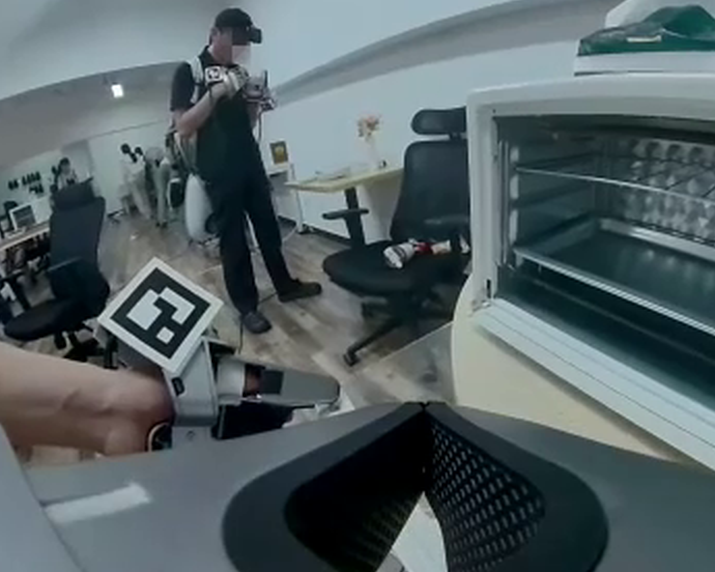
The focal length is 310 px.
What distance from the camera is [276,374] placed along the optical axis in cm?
25.1

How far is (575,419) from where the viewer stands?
8.67 inches

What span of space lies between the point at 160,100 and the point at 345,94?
321.7 cm

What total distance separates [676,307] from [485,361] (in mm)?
194

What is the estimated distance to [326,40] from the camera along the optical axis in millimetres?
1743

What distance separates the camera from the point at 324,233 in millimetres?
2984

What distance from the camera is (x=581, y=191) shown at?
1.122ft

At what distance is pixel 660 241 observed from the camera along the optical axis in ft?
0.954

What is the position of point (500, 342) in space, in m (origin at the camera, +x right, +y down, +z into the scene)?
(0.160, 0.069, 0.330)

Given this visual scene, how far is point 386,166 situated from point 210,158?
3.245 feet

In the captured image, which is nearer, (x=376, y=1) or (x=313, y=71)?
(x=376, y=1)

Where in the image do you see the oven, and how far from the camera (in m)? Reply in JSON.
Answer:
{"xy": [709, 264], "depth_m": 0.227}

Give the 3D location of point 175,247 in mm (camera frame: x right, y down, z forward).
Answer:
(-2195, -414, 3626)

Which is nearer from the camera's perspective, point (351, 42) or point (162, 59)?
point (351, 42)

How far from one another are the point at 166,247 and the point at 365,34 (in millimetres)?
3409

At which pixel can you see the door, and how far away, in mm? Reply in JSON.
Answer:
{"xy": [637, 386], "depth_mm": 193}

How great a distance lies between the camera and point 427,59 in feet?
4.452

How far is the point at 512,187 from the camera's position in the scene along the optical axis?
294 mm
